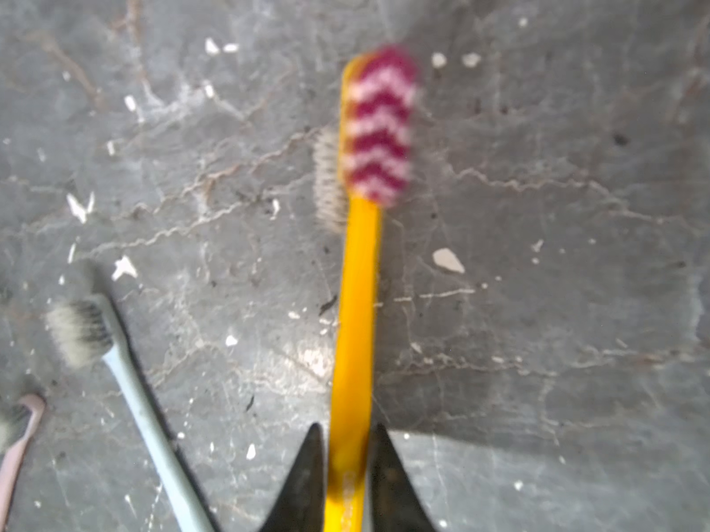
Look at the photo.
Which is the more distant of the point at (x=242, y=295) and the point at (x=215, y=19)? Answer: the point at (x=242, y=295)
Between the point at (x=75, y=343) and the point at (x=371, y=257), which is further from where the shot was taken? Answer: the point at (x=75, y=343)
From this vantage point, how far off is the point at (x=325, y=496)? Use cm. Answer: about 7.6 cm
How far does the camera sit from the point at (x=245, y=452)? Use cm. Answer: about 11.6 cm
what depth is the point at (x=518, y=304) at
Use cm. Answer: about 8.2 cm
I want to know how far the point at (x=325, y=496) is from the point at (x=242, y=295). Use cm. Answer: about 5.9 cm
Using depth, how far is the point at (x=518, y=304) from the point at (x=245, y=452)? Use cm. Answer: about 11.1 cm
